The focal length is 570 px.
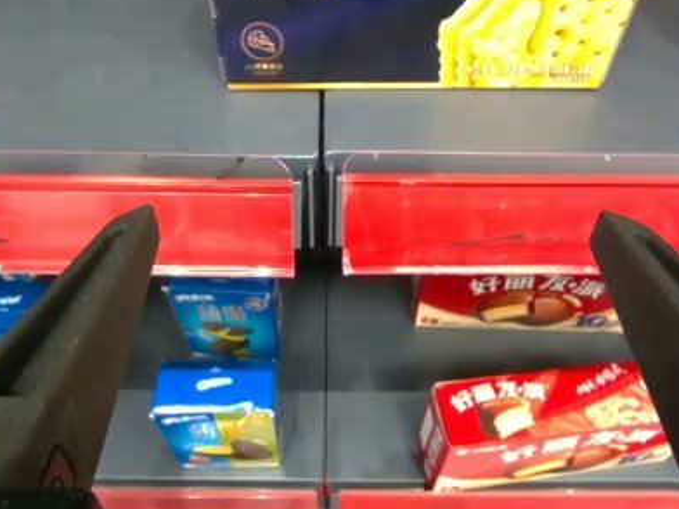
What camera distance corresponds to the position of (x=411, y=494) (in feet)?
1.612

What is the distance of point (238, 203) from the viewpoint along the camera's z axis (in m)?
0.216

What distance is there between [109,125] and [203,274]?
0.235ft

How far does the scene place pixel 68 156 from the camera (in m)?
0.216

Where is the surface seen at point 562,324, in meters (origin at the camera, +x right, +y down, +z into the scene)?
(0.219, 0.069, 0.559)

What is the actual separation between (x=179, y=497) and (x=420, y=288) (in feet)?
0.933

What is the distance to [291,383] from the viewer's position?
21.41 inches

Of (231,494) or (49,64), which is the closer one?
(49,64)

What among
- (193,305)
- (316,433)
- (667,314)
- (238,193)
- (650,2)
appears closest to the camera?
(667,314)

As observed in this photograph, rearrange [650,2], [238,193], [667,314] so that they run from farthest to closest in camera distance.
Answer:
1. [650,2]
2. [238,193]
3. [667,314]

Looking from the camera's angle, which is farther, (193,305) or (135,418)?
(135,418)

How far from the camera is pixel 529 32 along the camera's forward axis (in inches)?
8.52

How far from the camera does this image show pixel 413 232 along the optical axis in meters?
0.221

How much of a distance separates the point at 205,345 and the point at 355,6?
335 mm

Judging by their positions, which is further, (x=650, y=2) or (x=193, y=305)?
(x=193, y=305)

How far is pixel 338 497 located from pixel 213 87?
1.266 ft

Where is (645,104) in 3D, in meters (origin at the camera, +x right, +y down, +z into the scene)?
(0.127, -0.062, 0.232)

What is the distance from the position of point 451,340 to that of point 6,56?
0.443 metres

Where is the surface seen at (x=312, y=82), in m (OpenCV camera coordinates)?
(-0.011, -0.072, 0.235)

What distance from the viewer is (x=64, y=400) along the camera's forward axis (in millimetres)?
78

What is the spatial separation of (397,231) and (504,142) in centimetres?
5.4

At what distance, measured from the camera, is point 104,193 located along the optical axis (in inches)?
8.42

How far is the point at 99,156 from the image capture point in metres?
0.216
